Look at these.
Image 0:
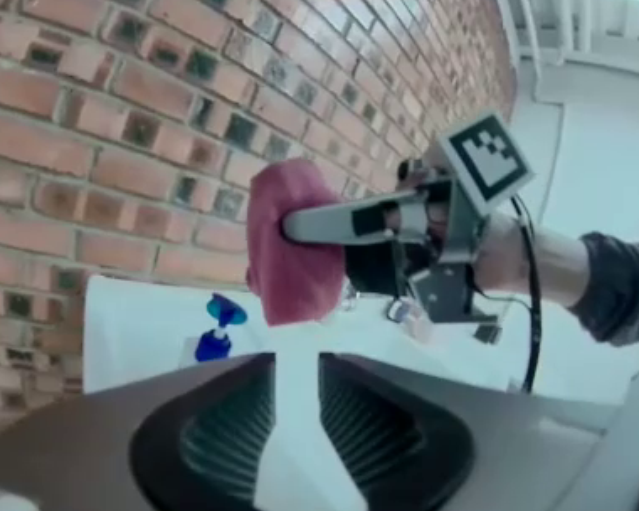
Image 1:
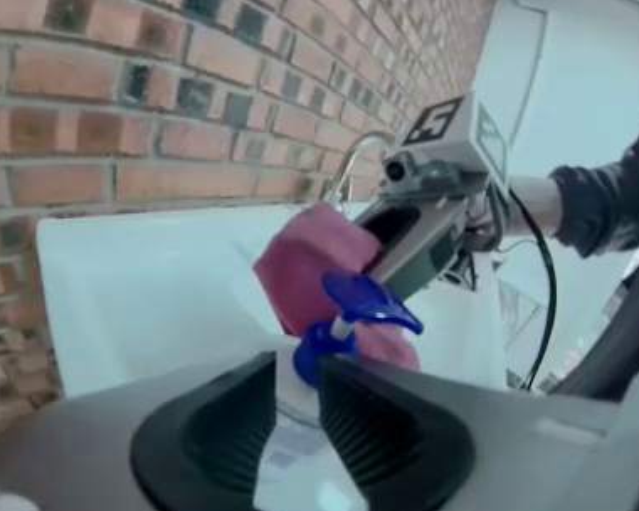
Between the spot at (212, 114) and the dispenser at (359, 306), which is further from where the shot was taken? The spot at (212, 114)
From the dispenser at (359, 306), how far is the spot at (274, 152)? ~40.5 cm
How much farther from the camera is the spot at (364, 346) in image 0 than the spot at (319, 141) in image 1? 10.7 cm
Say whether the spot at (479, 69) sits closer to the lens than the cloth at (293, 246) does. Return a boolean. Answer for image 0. False
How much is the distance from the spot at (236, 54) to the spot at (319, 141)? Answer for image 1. ~27.6 cm
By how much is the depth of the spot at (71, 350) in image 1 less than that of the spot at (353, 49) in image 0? 29.2 cm
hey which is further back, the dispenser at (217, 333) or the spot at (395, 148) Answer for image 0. The spot at (395, 148)
